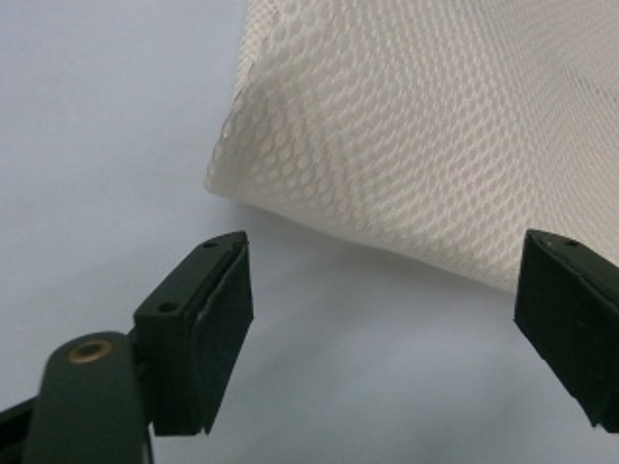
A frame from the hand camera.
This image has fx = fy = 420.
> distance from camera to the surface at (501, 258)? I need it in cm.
Approximately 14.2 cm.
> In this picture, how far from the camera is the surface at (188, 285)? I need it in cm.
7.8 cm.
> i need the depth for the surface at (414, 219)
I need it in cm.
Estimated at 14.0 cm.
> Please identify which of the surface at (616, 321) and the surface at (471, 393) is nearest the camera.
The surface at (616, 321) is nearer.
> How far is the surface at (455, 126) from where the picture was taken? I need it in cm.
15.2 cm.
